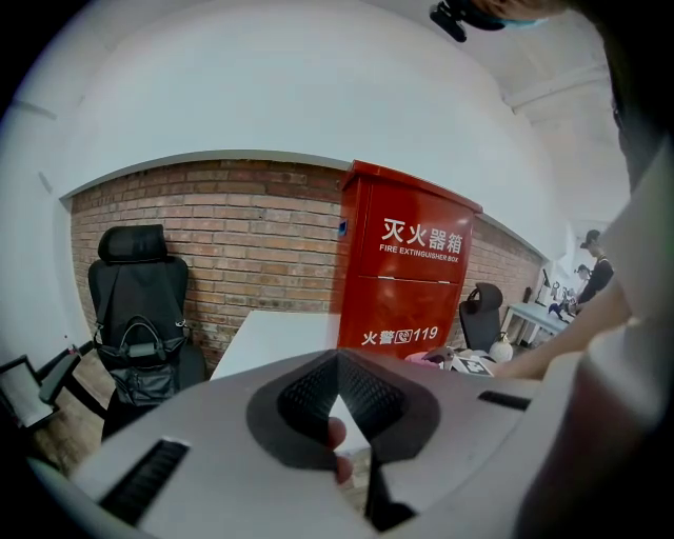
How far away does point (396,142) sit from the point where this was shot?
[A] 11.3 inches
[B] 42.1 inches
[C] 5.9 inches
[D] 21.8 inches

[D] 21.8 inches

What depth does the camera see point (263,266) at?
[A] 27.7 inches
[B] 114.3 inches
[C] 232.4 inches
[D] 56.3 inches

[A] 27.7 inches

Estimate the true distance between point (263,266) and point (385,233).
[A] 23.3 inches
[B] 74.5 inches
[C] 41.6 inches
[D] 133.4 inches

[A] 23.3 inches

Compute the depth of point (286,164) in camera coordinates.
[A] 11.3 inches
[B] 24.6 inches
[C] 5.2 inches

[B] 24.6 inches

